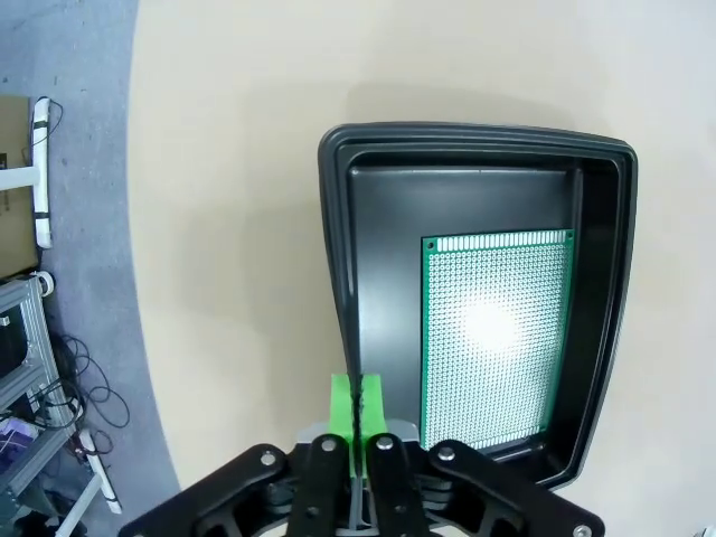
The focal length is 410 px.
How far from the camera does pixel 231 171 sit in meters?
0.17

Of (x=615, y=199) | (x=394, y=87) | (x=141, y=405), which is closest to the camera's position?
(x=615, y=199)

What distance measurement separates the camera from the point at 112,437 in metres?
1.27

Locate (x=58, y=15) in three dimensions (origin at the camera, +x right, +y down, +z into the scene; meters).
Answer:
(-0.969, -0.840, 0.838)

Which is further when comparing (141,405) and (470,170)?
(141,405)

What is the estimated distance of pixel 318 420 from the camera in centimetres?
20.8

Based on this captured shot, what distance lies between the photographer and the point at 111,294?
1.10m

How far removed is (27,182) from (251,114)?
1220 millimetres

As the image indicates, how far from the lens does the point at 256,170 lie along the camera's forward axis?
0.17 m

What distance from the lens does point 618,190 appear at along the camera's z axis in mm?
137

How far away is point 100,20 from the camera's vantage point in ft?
2.82

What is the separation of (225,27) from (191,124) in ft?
0.16

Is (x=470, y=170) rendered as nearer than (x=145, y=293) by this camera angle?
Yes

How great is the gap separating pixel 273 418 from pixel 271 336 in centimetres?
5.1

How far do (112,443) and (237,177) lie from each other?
1591mm

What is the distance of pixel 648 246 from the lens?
0.593 ft

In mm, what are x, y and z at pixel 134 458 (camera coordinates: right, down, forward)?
(-869, 716, 1293)

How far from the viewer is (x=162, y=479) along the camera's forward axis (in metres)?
1.32

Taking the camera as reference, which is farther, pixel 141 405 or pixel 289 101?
pixel 141 405

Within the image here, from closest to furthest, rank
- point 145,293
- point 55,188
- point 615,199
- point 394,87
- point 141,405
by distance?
point 615,199, point 394,87, point 145,293, point 55,188, point 141,405

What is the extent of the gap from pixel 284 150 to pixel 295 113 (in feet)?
0.06

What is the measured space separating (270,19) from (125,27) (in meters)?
1.13

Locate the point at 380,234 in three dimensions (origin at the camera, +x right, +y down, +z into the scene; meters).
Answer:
(0.009, -0.015, 0.151)
